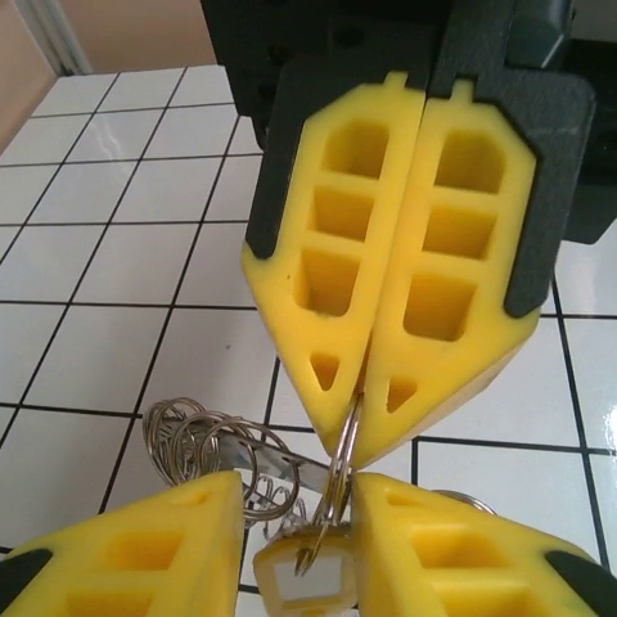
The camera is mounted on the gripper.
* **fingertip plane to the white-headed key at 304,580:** 0.007 m
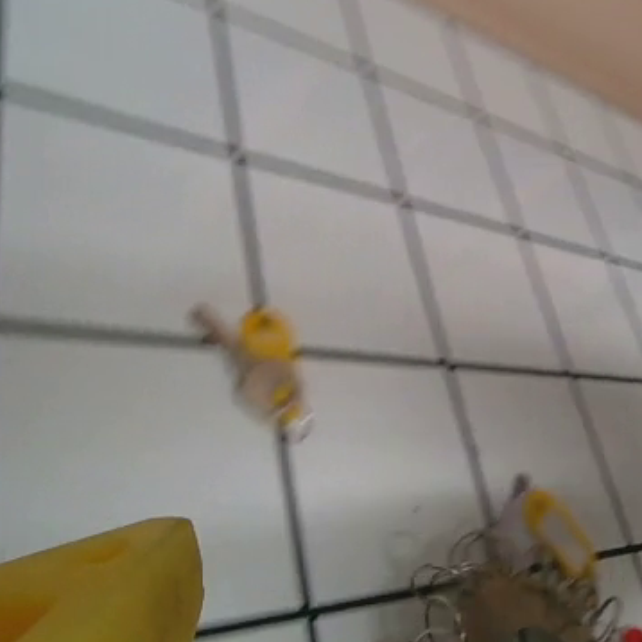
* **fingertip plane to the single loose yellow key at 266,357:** 0.169 m
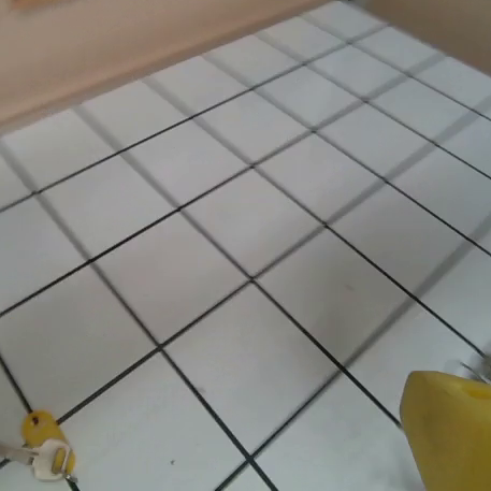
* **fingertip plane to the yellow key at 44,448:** 0.118 m
